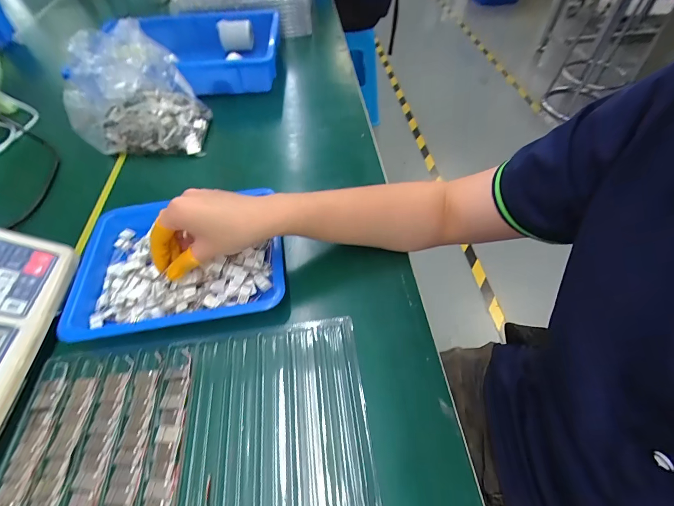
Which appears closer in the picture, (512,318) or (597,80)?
(512,318)

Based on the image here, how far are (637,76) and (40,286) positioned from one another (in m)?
2.388

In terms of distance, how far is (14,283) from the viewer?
1.034 ft

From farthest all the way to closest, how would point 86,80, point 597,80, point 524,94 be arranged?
point 524,94 → point 597,80 → point 86,80

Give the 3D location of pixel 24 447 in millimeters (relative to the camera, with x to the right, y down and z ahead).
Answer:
(-254, 158, 269)

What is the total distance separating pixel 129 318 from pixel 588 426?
41.8 centimetres

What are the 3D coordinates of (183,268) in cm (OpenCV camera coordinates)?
(-15.5, 1.6, 33.4)

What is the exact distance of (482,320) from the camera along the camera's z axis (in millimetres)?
1114

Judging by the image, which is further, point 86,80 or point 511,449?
point 86,80

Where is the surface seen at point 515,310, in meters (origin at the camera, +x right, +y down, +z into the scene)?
(0.628, 0.202, 1.159)

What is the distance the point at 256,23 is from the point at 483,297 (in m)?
1.048

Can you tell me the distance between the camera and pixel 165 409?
0.281m

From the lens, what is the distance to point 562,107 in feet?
5.960

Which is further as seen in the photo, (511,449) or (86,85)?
(86,85)

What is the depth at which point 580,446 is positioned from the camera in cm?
26.9

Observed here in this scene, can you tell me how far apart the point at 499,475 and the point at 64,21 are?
176.3 centimetres

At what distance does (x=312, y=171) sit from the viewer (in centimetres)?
54.4

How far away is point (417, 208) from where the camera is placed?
1.159 feet

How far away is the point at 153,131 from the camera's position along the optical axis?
505mm

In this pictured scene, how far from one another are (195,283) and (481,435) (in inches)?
15.28

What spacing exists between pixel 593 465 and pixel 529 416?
10.9cm

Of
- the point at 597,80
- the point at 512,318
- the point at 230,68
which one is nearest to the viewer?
the point at 230,68

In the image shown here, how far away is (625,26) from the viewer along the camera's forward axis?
1.657m
